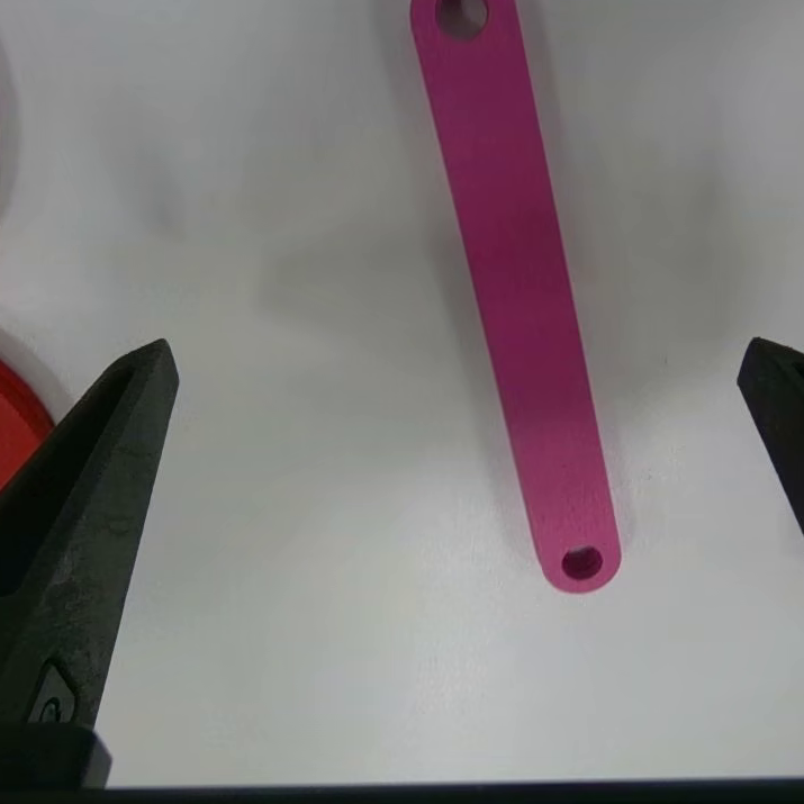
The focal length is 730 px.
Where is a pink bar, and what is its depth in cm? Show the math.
Position in the image: (523, 298)
Edges: (476, 298), (569, 280)
Size in the image = sqrt((569 - 476)^2 + (298 - 280)^2) = 95 px
Physical size ≈ 1.8 cm
Distance = focal length * physical size / size in the image = 730 * 1.8 / 95 = 13.8 cm
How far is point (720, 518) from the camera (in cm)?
16.2
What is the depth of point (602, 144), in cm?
13.4
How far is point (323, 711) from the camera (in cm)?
18.0
